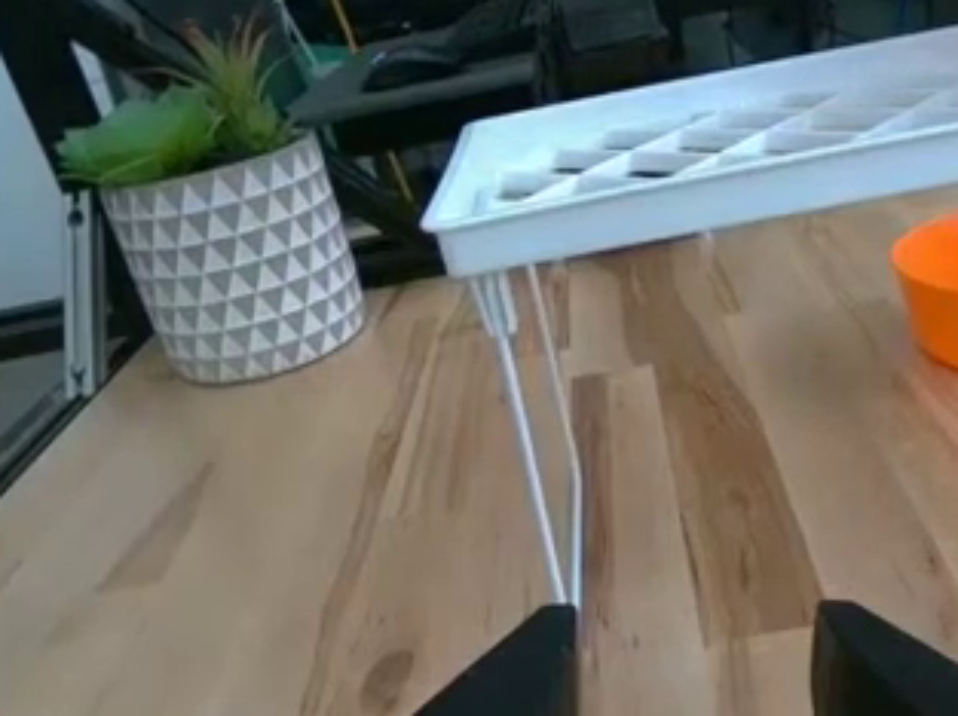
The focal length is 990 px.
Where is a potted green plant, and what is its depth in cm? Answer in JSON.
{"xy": [203, 166], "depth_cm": 58.6}
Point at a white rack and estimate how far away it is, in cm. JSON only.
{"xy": [583, 194], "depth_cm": 27.6}
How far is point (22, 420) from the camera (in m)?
0.641
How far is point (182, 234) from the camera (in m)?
0.565
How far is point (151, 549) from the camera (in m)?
0.455
